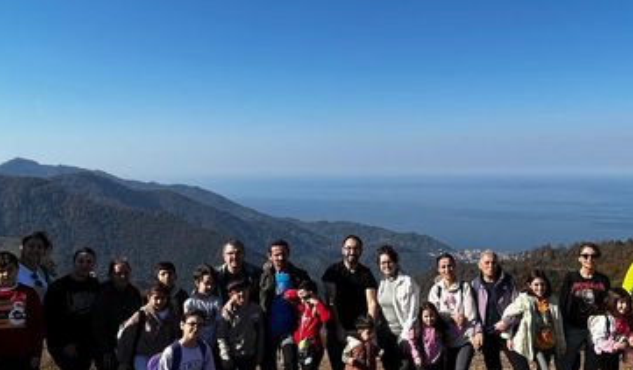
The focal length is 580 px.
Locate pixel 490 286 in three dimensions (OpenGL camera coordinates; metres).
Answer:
(2.16, -1.27, -6.98)

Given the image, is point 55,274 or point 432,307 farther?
point 55,274

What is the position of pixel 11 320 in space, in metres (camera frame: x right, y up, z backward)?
(-3.14, -1.42, -6.45)

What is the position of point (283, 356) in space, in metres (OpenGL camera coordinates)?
(-0.38, -2.08, -7.05)

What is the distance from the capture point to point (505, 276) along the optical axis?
7086 millimetres

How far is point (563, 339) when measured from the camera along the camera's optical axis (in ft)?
21.7

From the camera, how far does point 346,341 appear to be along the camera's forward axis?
7.02 metres

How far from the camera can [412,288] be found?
277 inches

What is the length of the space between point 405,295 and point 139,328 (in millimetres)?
3089

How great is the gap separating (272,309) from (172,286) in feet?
3.89

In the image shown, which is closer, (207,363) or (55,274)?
(207,363)

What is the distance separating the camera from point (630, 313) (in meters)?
6.62

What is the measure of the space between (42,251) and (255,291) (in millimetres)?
2592

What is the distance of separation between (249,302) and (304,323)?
0.69 m

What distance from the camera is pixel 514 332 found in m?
6.70

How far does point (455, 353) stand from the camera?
6974mm

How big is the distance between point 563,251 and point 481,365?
146 ft

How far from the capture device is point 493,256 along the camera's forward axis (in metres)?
6.84

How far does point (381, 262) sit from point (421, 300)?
818 mm

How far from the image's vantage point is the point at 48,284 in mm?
7253
